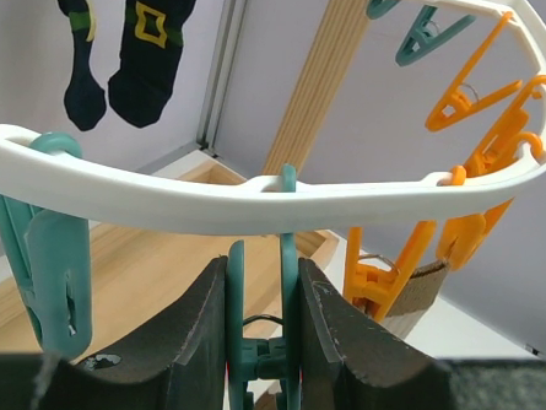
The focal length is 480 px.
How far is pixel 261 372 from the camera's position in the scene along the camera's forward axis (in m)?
0.125

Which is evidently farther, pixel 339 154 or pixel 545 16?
pixel 339 154

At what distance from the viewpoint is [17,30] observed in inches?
18.14

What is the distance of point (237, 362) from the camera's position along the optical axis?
0.128 m

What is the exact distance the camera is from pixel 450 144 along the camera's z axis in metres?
0.720

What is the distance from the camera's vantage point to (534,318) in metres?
0.773

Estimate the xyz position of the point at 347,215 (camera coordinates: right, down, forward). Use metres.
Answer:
(0.020, 0.003, 0.141)

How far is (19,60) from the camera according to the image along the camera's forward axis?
1.573 ft

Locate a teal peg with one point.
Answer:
(264, 341)

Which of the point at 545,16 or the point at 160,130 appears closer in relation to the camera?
the point at 545,16

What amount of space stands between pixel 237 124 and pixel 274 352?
0.803m

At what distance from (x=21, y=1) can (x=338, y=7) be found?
0.311 metres

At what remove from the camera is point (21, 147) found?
0.098m

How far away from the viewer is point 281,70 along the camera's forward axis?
80.9 centimetres

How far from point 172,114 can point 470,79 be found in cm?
45.2

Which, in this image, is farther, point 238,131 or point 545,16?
point 238,131

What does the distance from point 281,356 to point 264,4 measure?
0.735m

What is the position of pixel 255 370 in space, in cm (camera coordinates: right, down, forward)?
(-0.5, 4.2, 12.5)
